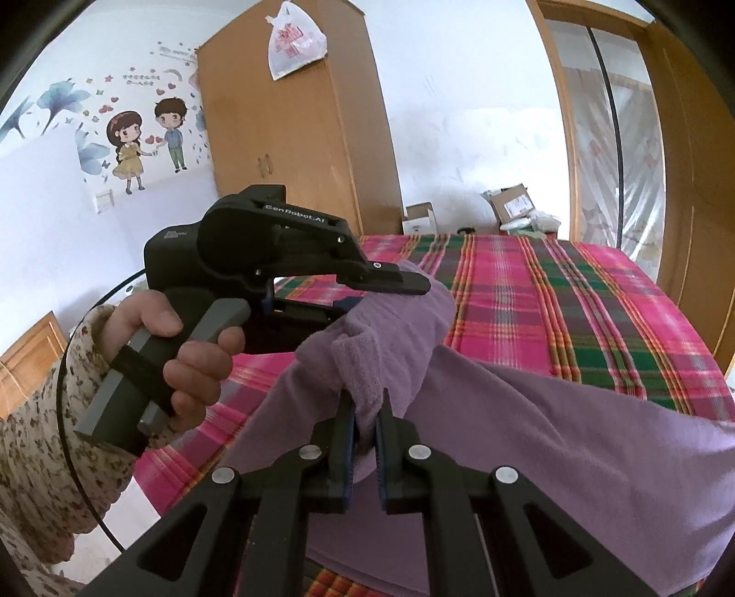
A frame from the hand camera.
how far away is point (519,217) from point (319,313)
Options: 348 mm | 2508 mm | 673 mm | 1299 mm
=> 1299 mm
how far away is point (209,183) from point (340,183)
Options: 1503 mm | 2760 mm | 819 mm
=> 819 mm
how far away is point (373,406) from point (279,234)
Options: 105 mm | 819 mm | 208 mm | 413 mm
=> 105 mm
Camera distance of point (519,217)?
Options: 662 mm | 1129 mm
=> 1129 mm
